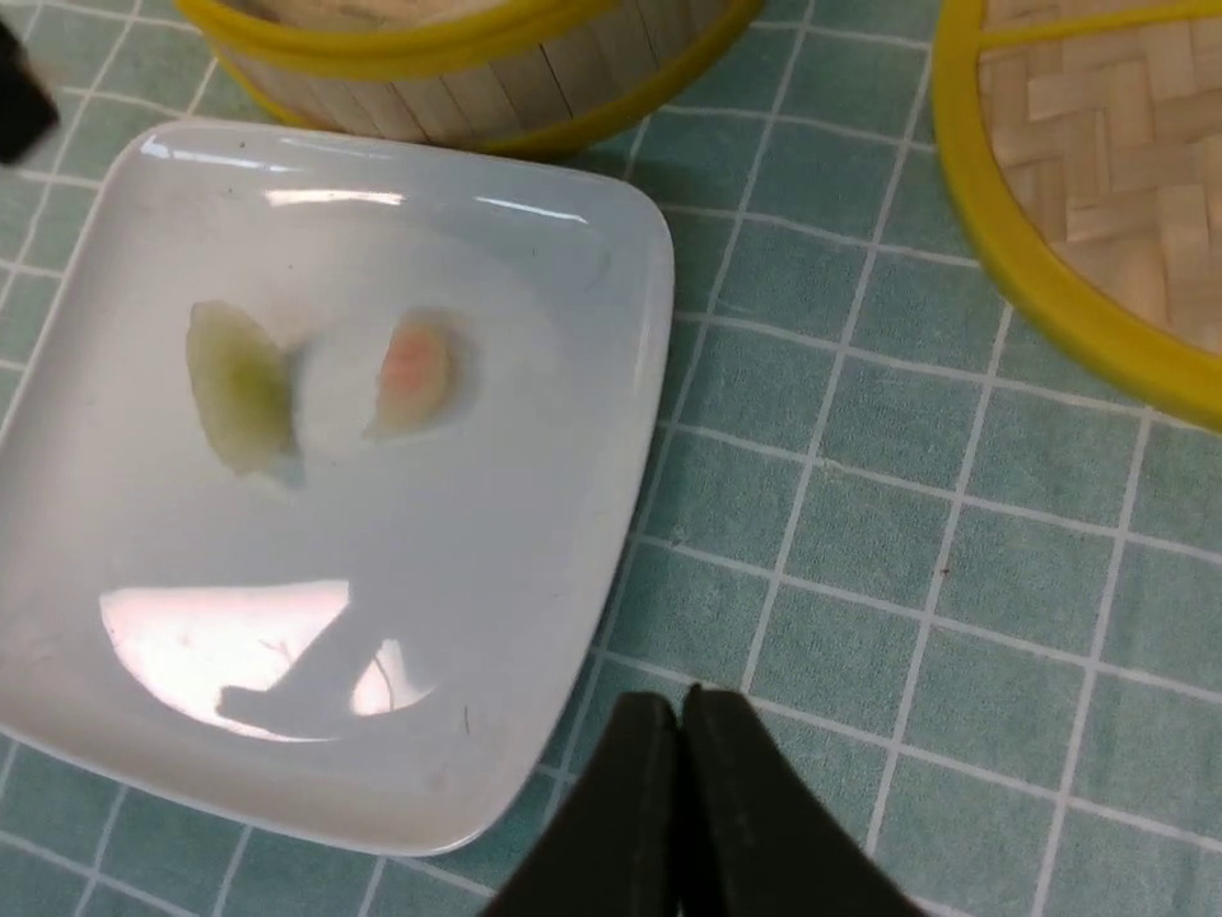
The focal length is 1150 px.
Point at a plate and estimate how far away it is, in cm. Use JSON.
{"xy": [307, 536], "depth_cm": 40.1}
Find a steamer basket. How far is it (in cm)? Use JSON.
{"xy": [474, 88], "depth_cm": 39.0}
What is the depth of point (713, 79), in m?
0.419
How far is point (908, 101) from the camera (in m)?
0.400
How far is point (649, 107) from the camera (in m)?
0.419
